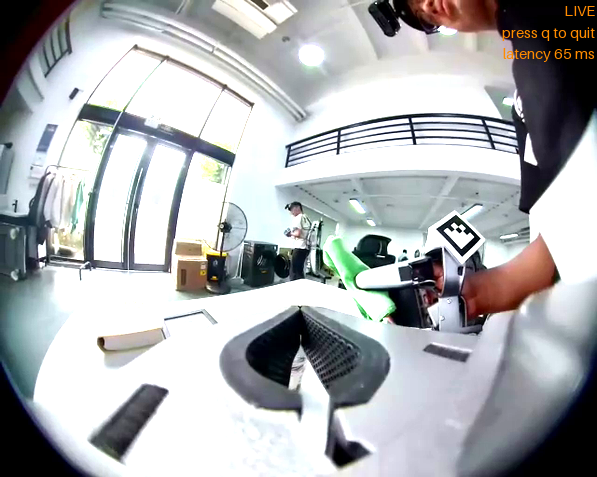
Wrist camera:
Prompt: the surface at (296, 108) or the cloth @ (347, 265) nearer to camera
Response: The cloth @ (347, 265) is closest.

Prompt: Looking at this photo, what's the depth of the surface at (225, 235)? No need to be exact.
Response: Its depth is about 221 centimetres.

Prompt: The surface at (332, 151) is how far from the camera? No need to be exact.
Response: Depth: 293 centimetres.

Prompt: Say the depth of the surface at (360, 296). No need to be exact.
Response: Roughly 19 centimetres from the viewpoint.

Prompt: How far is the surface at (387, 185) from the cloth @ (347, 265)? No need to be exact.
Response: It's about 368 centimetres.

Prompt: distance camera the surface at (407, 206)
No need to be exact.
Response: The surface at (407, 206) sits about 370 centimetres away.

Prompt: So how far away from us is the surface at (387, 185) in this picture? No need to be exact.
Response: Around 296 centimetres.

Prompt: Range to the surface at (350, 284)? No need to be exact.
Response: Close to 20 centimetres.

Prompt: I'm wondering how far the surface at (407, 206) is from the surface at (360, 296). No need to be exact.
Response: I get 493 centimetres.

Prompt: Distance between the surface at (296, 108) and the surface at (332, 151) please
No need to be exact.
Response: I get 214 centimetres.

